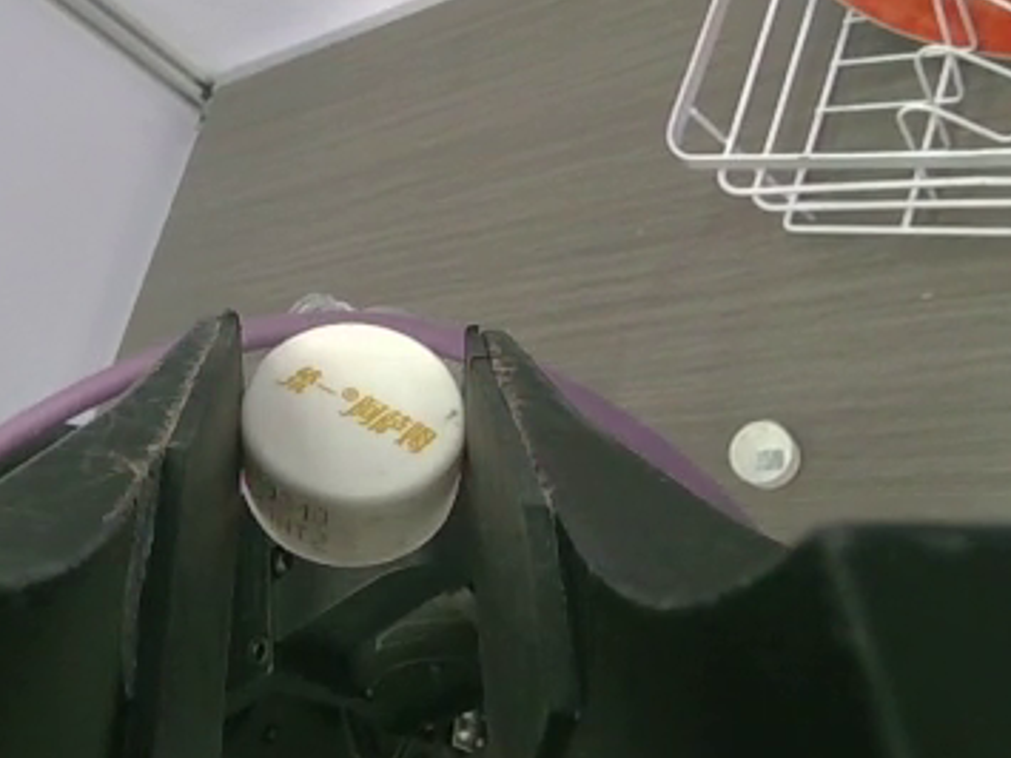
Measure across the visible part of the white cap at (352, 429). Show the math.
Physical span ≈ 3.1 cm
Opposite edges: (348, 320), (358, 565)
Span in the image = √((358 - 348)² + (565 - 320)²) = 245 px
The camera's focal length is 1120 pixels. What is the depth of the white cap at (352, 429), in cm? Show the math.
Distance from the camera = focal length × physical span / span in the image = 1120 × 3.1 / 245 = 14.2 cm
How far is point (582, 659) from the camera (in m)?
0.072
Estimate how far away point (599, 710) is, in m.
0.068
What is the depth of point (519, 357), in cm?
13.2
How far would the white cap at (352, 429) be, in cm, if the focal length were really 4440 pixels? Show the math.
Distance from the camera = focal length × physical span / span in the image = 4440 × 3.1 / 245 = 56.2 cm
